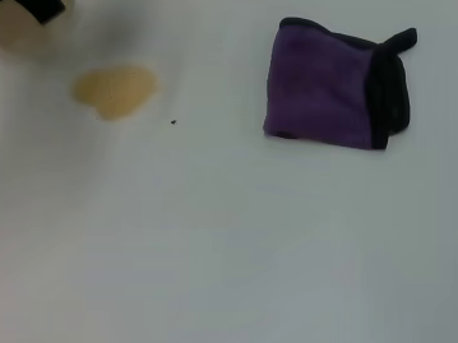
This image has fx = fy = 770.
please estimate depth for the stain @ [116, 91]
Reply in plain English.
=> The camera's distance to the stain @ [116, 91] comes out to 61.4 cm.
Would a 4 cm slot accommodate the stain @ [116, 91] widthwise?
=> No.
